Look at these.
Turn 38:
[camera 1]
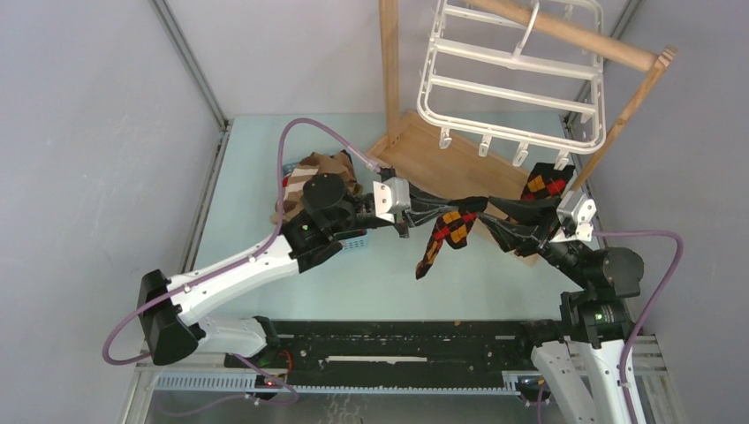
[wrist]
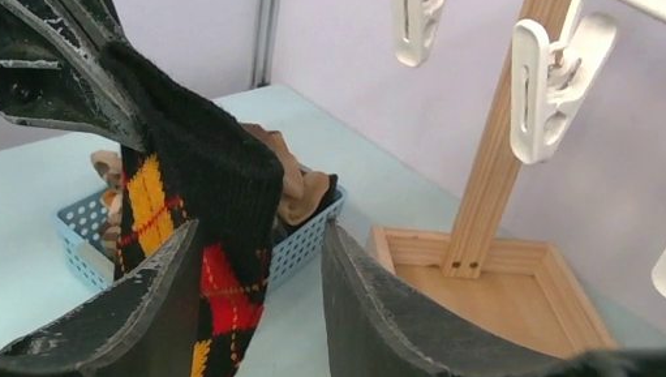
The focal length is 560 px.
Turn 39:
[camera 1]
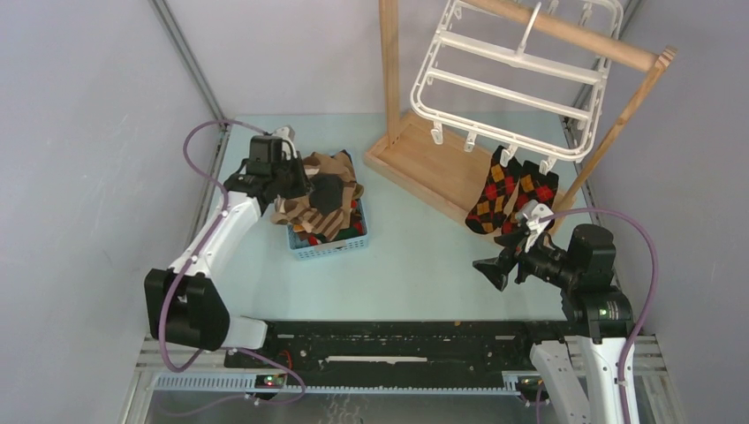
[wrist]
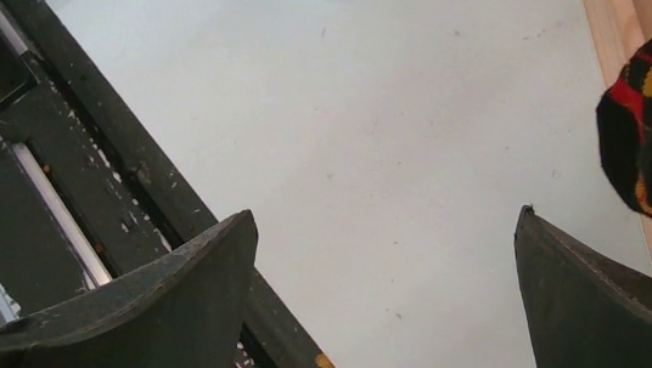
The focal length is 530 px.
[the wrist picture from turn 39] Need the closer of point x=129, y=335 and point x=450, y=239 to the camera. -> point x=129, y=335
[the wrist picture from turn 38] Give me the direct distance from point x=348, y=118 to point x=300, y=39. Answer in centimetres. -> 17.8
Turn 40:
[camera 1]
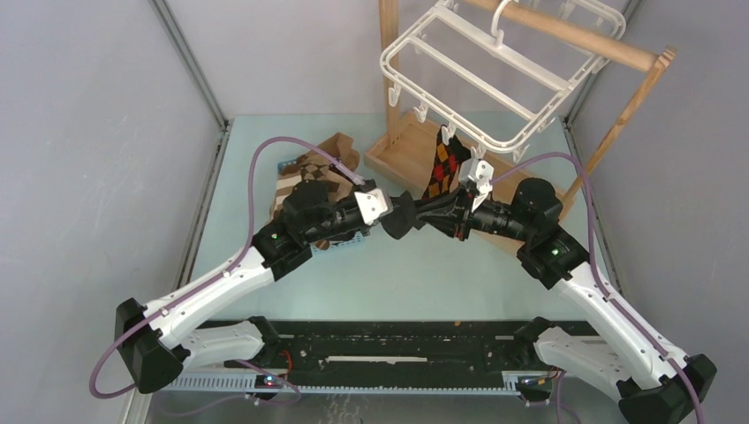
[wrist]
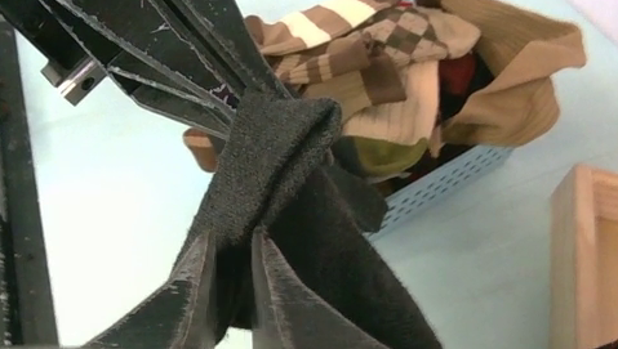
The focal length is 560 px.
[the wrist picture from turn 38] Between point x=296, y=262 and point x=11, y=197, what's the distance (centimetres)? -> 39.3
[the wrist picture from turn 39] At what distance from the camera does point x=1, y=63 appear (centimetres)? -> 51.3
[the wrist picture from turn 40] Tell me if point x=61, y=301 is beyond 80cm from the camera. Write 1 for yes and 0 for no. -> 0
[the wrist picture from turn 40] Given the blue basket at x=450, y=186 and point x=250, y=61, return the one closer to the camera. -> point x=250, y=61
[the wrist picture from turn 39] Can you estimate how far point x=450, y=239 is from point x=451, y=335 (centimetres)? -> 6.7
